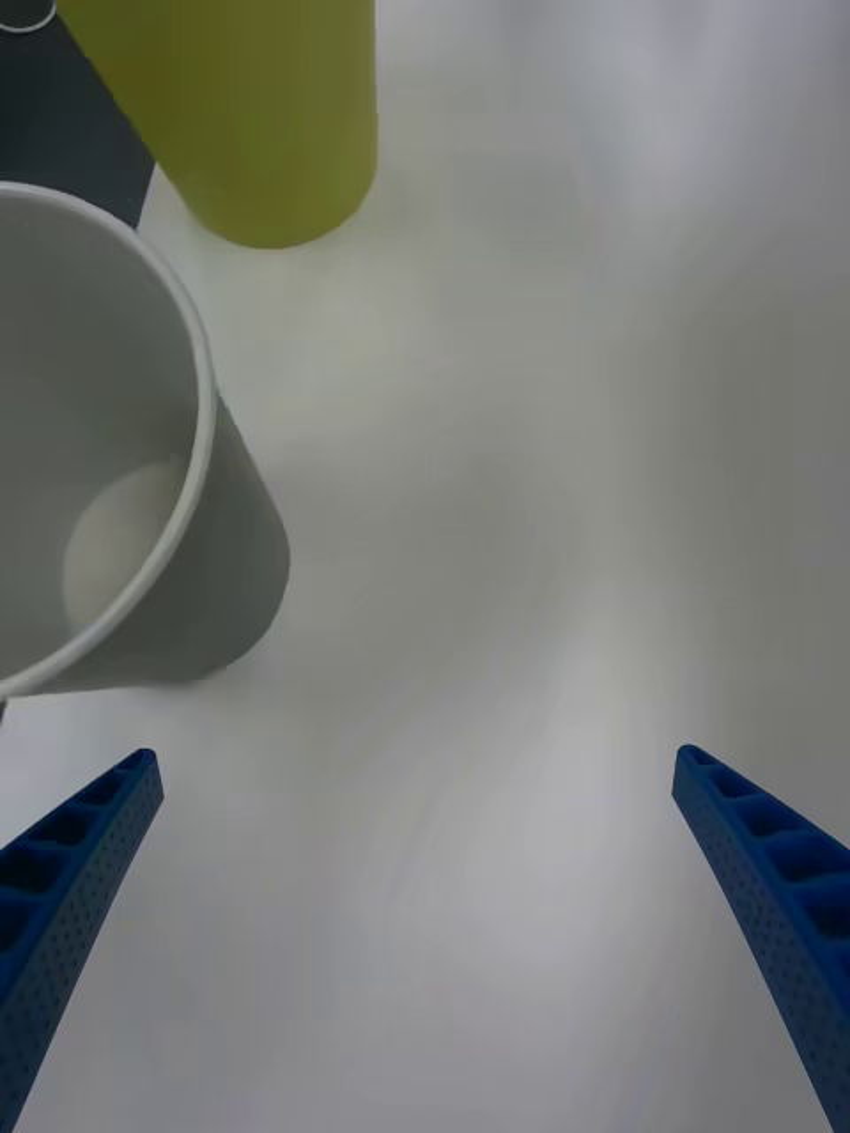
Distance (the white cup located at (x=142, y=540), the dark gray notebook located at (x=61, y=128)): 36 cm
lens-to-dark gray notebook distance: 56 cm
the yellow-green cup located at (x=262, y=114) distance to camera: 40 cm
